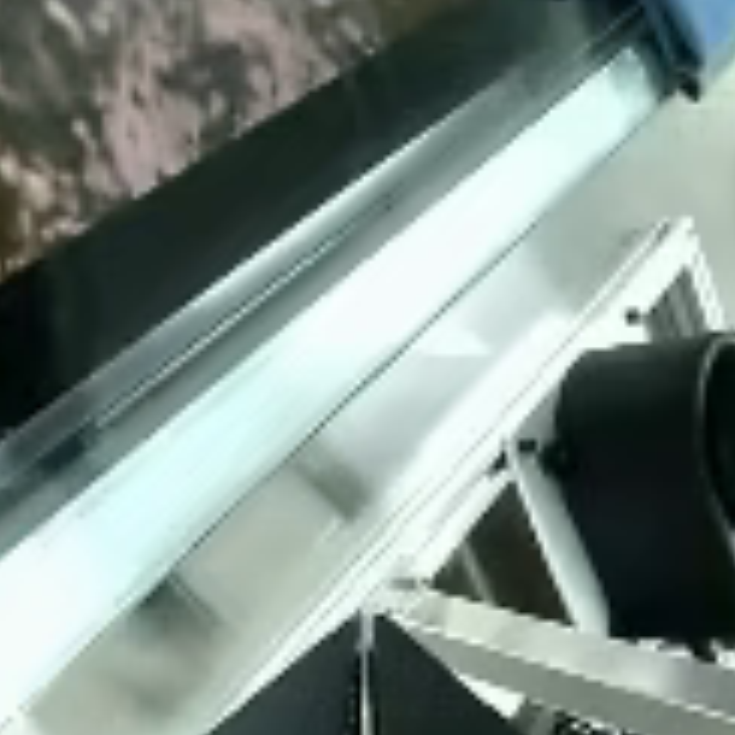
Q: Depth reading at the spot at pixel (304, 81), in cm? Number only.
A: 57.5
Q: Could you work out the distance between the spot at pixel (9, 45) and the spot at pixel (509, 563), in cm? Number only.
A: 30.0
Q: delta depth the spot at pixel (346, 129) vs the spot at pixel (147, 605), in cm? Number only.
A: 13.0
Q: The spot at pixel (509, 563) nearer to the lens than the spot at pixel (527, 39)? Yes or no?
A: yes
